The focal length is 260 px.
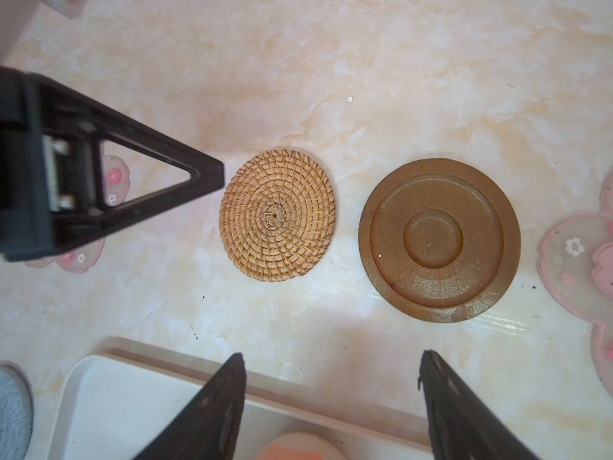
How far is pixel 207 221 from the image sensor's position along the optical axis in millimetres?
250

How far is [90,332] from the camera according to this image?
272mm

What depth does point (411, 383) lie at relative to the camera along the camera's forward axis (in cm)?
17.7

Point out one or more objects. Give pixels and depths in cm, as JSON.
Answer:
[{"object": "brown coaster", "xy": [438, 239], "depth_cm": 17.8}]

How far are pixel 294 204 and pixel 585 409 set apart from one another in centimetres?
23.0

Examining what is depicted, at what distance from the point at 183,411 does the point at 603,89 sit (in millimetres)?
298

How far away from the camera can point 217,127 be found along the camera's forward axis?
26.3 cm

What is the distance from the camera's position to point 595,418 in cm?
14.2

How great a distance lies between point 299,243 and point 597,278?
204 millimetres

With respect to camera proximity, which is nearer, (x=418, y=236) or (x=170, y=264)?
(x=418, y=236)

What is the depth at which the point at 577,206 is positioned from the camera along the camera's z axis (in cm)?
15.9

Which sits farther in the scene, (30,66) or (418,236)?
(30,66)

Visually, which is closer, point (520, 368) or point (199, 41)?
point (520, 368)

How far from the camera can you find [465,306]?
0.164 meters

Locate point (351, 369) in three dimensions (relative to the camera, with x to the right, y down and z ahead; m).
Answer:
(0.034, 0.096, 0.191)

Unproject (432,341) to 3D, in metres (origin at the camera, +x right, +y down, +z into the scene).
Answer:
(0.090, 0.073, 0.176)

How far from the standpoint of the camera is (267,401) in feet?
0.665

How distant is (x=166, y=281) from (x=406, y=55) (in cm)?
28.9
